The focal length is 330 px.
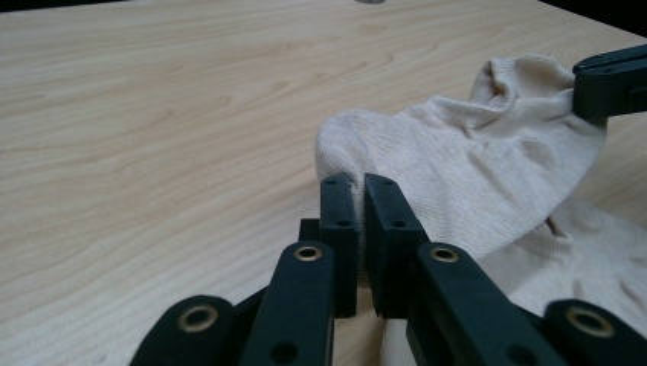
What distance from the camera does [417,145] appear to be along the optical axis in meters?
0.15

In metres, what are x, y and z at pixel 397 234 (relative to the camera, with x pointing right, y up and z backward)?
(0.017, -0.012, -0.077)

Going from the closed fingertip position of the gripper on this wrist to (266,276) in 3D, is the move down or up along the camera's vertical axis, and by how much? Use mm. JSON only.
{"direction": "down", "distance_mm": 36}

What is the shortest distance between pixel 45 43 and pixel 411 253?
0.37 meters

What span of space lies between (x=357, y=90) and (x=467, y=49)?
0.533 feet

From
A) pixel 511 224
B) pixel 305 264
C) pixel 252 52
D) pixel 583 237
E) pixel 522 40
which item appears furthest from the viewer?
pixel 522 40

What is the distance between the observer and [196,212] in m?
0.18

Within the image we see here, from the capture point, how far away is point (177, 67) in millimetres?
280

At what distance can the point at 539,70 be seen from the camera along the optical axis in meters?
0.16

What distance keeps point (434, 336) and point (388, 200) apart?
36mm

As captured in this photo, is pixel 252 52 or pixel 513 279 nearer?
pixel 513 279

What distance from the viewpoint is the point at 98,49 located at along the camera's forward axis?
291mm

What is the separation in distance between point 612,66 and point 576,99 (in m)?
0.02

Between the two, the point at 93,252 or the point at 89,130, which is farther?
the point at 89,130

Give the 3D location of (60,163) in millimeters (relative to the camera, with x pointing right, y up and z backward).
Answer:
(-155, 11, -193)

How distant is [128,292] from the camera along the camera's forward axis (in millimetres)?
144

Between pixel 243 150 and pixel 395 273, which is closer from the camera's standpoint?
pixel 395 273

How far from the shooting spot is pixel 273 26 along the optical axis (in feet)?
1.16

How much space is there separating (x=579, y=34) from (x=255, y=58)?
410 millimetres

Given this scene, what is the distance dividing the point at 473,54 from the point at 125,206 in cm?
34.6

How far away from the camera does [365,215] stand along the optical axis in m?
0.10

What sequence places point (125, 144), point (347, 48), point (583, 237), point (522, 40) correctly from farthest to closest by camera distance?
point (522, 40) → point (347, 48) → point (125, 144) → point (583, 237)

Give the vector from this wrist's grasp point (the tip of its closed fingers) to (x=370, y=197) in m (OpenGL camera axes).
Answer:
(0.004, 0.003, 0.019)

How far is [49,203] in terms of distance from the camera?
0.568ft

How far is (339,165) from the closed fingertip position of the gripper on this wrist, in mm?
14

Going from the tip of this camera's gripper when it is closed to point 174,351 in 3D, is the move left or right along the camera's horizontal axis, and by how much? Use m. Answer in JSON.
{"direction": "left", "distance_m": 0.032}

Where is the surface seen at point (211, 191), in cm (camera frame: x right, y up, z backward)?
(-6.4, -0.5, -18.7)
